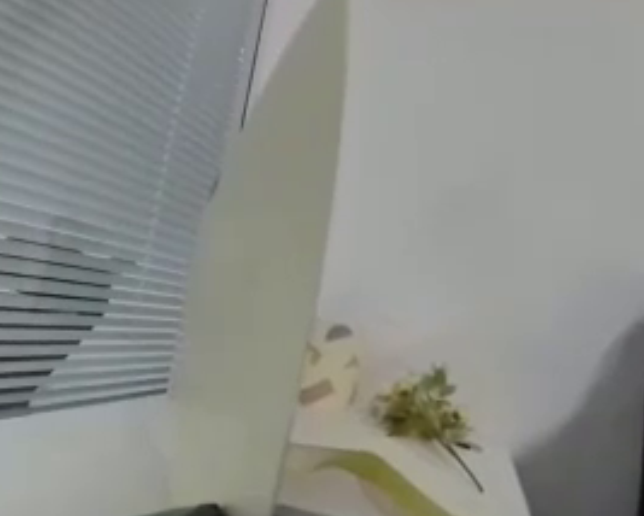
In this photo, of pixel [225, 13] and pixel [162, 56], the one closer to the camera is pixel [162, 56].
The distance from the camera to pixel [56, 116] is 390 millimetres.
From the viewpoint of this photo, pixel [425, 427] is 645 millimetres away.
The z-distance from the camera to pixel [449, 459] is 564 millimetres.
